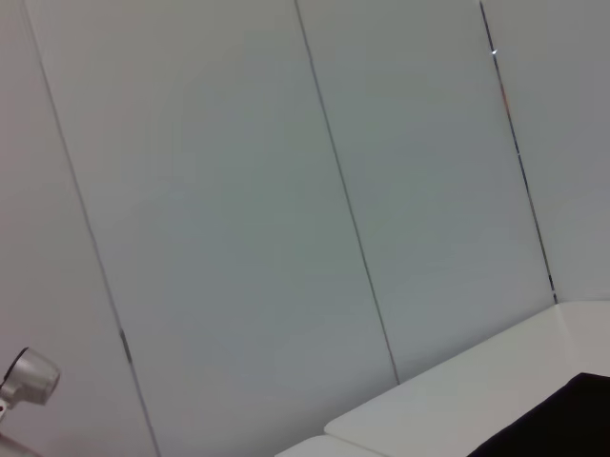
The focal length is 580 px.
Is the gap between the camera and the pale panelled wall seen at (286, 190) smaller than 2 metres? Yes
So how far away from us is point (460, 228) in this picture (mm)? Roughly 1055 millimetres
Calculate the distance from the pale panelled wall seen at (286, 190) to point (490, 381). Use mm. Roughly 417 millimetres
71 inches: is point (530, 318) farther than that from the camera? No
